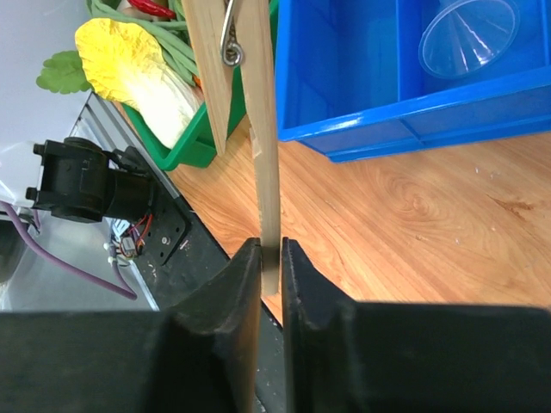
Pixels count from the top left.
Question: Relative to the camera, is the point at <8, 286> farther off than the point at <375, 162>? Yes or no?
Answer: yes

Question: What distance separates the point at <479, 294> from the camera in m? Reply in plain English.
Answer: The camera is separated from the point at <479, 294> by 0.259m.

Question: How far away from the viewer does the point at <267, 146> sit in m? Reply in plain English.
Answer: Relative to the camera, the point at <267, 146> sits at a depth of 0.113m.

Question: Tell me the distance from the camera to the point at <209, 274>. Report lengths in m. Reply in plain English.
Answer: The point at <209, 274> sits 0.415m from the camera.

